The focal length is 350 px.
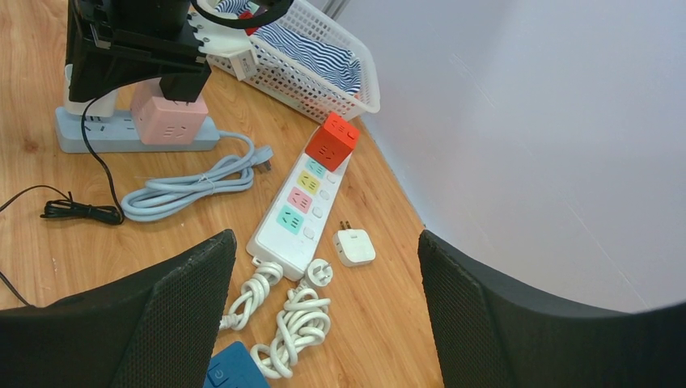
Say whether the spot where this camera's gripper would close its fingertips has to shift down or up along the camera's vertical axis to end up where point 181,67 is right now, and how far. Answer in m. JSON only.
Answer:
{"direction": "up", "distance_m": 0.139}

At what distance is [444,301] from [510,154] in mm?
588

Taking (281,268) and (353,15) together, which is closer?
(281,268)

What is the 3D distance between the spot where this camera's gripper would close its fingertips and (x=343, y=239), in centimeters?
37.8

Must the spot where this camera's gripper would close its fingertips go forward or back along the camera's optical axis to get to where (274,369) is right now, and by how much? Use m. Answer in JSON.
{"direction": "forward", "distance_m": 0.189}

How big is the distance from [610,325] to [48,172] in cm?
44.1

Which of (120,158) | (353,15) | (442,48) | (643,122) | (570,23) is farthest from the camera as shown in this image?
(353,15)

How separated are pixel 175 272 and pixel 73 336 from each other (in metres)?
0.038

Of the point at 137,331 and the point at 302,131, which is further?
the point at 302,131

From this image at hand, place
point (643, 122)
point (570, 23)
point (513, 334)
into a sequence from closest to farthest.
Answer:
point (513, 334), point (643, 122), point (570, 23)

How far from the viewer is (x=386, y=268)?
1.872 ft

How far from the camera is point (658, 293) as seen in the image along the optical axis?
49.4 centimetres

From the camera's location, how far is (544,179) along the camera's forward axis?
1.923 feet

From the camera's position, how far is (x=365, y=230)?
1.940ft

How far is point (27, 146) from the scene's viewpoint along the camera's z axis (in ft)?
1.128

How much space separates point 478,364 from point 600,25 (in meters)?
0.639

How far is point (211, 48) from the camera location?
0.331m

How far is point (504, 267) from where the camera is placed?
0.639 metres

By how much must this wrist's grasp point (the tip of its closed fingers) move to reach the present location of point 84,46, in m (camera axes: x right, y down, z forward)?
(-0.198, -0.135, 0.126)

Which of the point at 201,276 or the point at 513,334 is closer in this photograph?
the point at 513,334

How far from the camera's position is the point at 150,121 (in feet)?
1.224

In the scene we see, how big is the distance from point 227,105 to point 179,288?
1.664 feet

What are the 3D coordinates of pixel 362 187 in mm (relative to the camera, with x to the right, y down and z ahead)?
(44, -7, 660)

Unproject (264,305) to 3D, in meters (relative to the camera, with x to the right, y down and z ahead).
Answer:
(-0.087, 0.133, 0.403)

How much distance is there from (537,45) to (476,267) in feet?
2.045

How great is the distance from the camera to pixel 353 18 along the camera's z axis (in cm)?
85.0

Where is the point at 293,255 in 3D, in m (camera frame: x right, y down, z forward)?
(-0.057, 0.079, 0.429)
